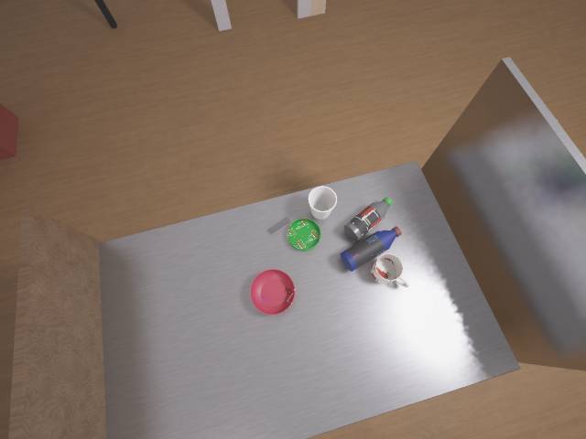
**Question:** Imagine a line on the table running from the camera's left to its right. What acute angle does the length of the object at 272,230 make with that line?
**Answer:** 37 deg

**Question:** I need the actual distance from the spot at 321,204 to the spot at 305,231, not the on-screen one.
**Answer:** 10.8 centimeters

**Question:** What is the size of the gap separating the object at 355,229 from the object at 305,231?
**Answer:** 7.2 centimeters

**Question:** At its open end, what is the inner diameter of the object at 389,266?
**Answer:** 7.3 centimeters

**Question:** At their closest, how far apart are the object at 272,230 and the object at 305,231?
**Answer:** 1.5 centimeters

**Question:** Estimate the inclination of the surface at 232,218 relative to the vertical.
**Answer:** 90 deg

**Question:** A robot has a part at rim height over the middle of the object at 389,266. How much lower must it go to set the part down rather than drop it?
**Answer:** 5.5 centimeters

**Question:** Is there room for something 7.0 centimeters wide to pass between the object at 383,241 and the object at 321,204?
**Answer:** yep

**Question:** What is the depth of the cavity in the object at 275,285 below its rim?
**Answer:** 3.4 centimeters

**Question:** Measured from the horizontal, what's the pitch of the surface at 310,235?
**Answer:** 0 deg

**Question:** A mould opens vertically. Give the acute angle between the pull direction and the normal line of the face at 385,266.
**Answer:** 0 deg

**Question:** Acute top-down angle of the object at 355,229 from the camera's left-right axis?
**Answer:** 40 deg

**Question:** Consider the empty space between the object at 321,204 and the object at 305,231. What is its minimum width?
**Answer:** 1.6 centimeters

